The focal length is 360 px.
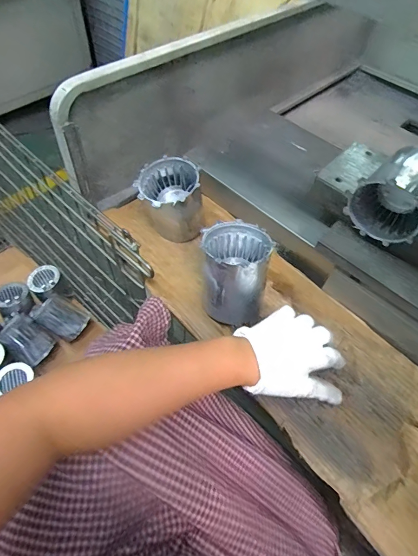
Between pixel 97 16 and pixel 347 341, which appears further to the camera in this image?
pixel 97 16

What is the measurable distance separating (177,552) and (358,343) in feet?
1.12

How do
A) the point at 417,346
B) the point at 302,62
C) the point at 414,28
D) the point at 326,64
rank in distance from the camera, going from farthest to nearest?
the point at 326,64 > the point at 302,62 > the point at 417,346 > the point at 414,28

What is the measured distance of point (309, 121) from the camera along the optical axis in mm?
906

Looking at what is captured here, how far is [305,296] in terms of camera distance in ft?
1.84

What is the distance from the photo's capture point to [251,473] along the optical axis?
1.699 feet

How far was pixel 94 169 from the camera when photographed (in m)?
0.60

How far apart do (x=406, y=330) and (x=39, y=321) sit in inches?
33.90

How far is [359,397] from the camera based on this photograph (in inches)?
19.13

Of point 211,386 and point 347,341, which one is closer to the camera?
point 211,386

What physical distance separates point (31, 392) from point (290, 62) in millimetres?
832

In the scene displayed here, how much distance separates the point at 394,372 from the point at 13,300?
0.90 metres

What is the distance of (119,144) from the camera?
605 mm

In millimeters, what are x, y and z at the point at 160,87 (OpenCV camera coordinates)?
(-83, -328, 581)

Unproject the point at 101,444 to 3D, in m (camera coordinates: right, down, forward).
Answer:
(-0.099, 0.151, 0.355)

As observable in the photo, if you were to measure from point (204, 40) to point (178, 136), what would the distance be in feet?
0.62

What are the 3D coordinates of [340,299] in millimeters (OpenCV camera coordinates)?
(201, 30, 553)

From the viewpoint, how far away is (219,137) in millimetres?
688

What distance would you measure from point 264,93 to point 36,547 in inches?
34.07

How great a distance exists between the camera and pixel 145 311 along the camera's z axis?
490 mm

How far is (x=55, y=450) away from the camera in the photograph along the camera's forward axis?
0.33m

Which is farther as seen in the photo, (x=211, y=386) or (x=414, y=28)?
(x=211, y=386)

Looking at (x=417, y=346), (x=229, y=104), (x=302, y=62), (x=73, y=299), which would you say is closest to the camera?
(x=417, y=346)
